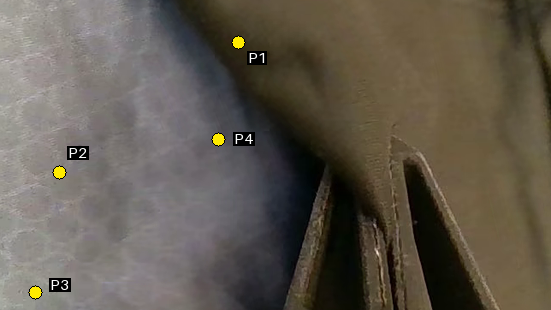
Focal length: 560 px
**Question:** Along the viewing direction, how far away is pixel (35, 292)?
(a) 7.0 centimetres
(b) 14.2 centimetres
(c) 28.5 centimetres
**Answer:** b

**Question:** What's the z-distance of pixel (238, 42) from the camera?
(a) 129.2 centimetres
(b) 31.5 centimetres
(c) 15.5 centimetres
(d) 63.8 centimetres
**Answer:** c

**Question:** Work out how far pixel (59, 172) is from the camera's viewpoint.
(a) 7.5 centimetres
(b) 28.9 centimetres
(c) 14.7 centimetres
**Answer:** c

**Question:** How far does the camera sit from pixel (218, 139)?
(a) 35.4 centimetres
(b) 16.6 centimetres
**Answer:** b

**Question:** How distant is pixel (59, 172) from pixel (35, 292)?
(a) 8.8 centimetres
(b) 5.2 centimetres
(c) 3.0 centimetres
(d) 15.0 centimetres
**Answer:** c

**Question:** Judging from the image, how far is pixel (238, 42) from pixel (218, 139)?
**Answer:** 2.9 centimetres

